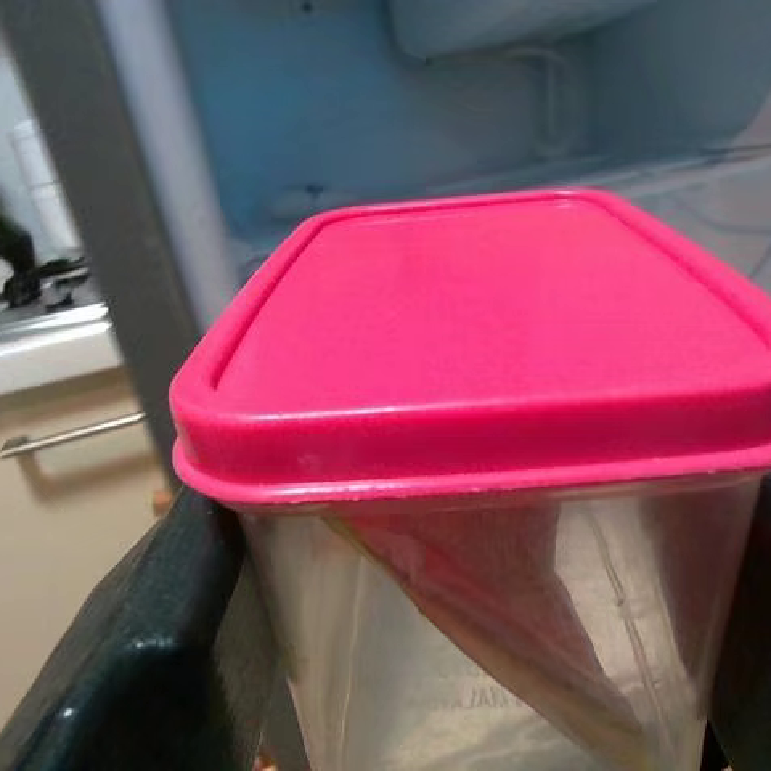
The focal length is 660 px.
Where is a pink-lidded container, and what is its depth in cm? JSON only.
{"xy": [492, 421], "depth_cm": 5.6}
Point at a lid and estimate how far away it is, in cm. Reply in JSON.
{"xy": [545, 338], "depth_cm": 6.8}
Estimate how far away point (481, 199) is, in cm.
12.4
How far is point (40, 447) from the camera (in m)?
0.591
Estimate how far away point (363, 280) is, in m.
0.092
